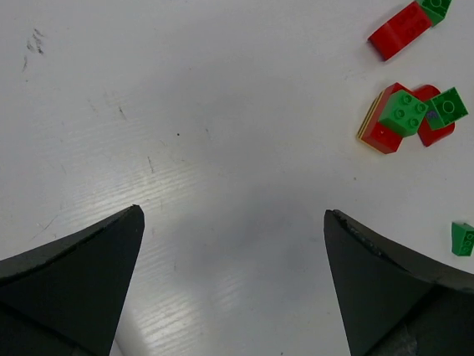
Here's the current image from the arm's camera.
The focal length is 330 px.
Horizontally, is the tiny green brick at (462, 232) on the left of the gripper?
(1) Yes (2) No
(2) No
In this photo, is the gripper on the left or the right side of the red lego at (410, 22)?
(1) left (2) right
(1) left
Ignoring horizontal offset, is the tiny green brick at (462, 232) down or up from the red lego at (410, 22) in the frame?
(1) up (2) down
(2) down
